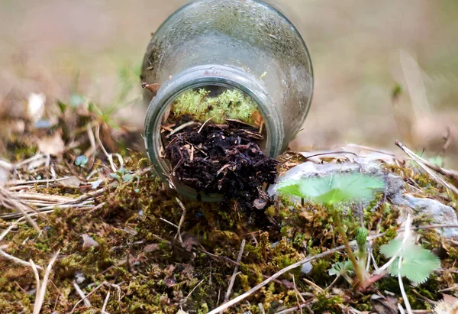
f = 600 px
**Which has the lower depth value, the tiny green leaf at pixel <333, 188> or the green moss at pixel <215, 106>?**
tiny green leaf

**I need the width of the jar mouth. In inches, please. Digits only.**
2.7

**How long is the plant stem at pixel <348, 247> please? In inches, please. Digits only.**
1.7

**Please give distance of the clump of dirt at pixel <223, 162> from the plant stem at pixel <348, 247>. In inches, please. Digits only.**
3.1

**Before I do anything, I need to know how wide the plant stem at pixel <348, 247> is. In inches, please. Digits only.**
0.1

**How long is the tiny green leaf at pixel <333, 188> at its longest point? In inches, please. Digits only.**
2.0

